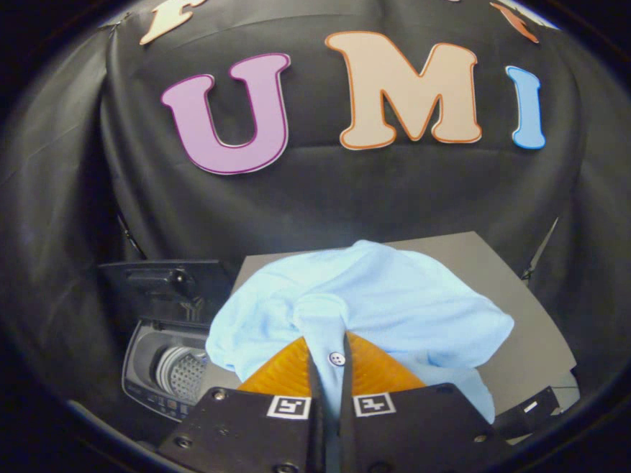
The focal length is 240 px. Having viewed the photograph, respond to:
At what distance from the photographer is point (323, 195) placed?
1.587ft

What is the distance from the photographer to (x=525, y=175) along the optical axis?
0.396m

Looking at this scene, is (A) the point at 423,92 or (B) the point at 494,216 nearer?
(A) the point at 423,92

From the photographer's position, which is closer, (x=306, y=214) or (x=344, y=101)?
(x=344, y=101)

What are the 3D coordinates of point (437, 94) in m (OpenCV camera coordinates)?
(0.217, -0.304, 0.315)

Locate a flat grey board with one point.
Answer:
(514,286)

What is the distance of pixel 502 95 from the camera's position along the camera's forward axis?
11.13 inches

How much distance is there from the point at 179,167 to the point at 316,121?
12.18 inches

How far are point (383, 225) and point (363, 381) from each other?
47.1cm

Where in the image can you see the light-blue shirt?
(370,300)

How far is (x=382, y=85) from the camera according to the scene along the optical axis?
12.58 inches

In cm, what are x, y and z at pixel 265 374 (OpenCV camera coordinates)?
(-2.3, 7.0, 8.6)

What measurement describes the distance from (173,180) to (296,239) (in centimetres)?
33.6

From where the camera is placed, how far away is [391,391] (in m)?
0.070

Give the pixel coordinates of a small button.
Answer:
(337,359)

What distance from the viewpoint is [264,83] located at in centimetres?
32.8

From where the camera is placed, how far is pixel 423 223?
1.674 ft

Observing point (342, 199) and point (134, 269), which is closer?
point (134, 269)

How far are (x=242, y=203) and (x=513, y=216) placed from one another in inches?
27.52

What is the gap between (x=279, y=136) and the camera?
0.400m
